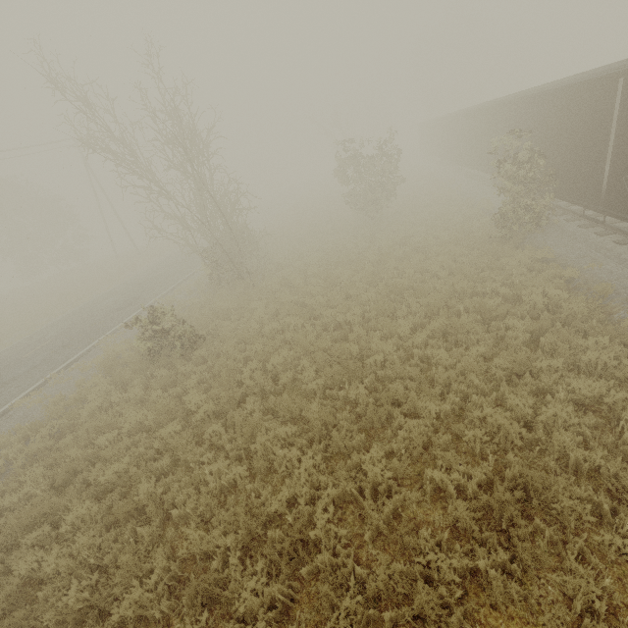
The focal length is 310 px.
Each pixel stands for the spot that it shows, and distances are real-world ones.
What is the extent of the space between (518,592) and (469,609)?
0.66 metres

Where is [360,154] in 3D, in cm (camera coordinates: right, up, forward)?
(314, 1073, 2112)

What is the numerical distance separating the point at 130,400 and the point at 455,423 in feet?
30.6

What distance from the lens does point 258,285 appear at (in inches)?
663

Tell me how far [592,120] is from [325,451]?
12.5 meters

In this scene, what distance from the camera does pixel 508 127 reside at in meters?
15.6

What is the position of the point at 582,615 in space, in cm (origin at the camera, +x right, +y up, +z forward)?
(322, -362, 376)

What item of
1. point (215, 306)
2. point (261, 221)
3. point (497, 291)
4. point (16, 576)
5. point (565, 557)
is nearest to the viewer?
point (565, 557)

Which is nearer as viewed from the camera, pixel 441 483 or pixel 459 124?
pixel 441 483

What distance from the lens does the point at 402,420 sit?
6.56 m

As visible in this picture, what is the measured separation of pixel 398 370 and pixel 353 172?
52.5 feet

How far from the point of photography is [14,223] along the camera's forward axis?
34.7 m

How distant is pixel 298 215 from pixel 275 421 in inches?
1029

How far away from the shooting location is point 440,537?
15.3 feet

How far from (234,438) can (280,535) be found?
2.78 meters

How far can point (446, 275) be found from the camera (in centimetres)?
1202

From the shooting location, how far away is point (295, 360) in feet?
31.9

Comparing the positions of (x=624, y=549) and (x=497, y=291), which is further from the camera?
(x=497, y=291)

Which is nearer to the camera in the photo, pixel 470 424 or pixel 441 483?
pixel 441 483

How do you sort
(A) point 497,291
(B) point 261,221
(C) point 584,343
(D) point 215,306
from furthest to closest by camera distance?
(B) point 261,221 → (D) point 215,306 → (A) point 497,291 → (C) point 584,343

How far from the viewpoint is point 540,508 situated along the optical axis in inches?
191

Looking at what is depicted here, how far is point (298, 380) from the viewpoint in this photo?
911 cm
